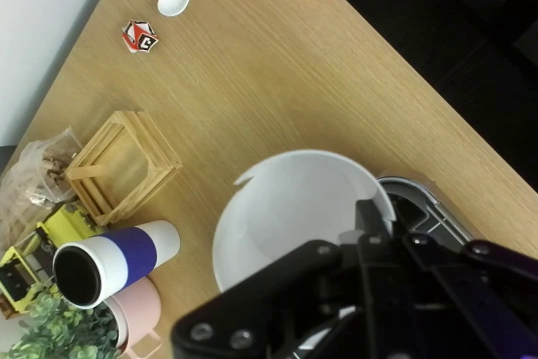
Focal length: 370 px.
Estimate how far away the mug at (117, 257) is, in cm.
50.4
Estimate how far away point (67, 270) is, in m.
0.483
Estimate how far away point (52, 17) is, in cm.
64.6
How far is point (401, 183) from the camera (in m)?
0.352
